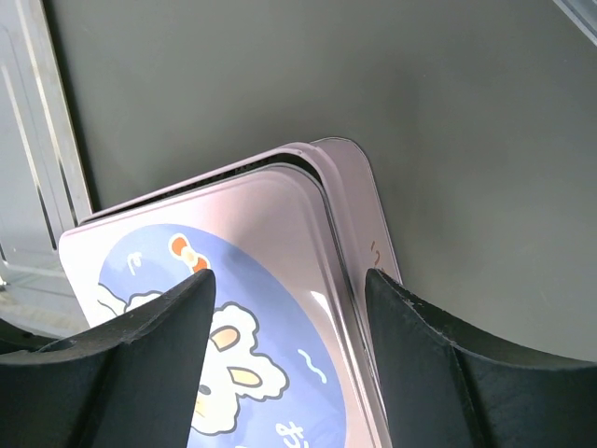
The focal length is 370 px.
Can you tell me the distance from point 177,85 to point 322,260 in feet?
0.540

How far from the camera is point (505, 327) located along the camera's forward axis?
0.182 meters

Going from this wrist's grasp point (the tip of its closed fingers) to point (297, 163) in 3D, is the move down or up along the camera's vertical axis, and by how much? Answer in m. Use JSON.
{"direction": "up", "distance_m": 0.045}

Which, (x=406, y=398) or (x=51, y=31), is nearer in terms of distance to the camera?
(x=406, y=398)

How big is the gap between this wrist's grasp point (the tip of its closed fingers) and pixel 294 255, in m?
0.013

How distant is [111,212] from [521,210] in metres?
0.212

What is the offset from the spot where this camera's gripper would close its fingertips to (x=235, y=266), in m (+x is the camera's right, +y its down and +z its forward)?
(-0.023, -0.003, 0.008)

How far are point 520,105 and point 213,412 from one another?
0.213 metres

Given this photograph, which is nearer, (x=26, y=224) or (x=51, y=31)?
(x=51, y=31)

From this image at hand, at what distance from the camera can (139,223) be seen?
17.8 cm

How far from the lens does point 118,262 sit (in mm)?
194

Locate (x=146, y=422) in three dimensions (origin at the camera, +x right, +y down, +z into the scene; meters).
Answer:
(-0.034, 0.043, 0.081)

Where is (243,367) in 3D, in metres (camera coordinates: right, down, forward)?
(-0.026, 0.067, 0.174)

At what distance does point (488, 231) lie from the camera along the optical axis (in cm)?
17.3

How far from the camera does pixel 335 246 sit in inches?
5.56

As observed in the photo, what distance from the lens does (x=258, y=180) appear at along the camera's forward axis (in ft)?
0.459

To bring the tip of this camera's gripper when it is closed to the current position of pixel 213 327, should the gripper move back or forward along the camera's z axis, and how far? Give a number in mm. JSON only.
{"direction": "forward", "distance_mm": 26}

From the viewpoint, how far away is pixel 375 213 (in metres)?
0.181

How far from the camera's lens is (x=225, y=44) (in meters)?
0.209

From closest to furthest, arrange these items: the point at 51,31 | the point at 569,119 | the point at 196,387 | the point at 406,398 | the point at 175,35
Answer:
the point at 406,398
the point at 196,387
the point at 569,119
the point at 175,35
the point at 51,31

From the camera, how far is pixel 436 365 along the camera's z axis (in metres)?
0.078

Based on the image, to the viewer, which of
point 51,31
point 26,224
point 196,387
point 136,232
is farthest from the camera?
point 26,224

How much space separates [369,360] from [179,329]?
0.083 metres

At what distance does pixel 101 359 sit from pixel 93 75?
0.268m

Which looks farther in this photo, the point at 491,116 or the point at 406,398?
the point at 491,116

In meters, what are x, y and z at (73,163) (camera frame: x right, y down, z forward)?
(-0.186, -0.052, 0.299)

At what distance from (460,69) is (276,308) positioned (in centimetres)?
13.2
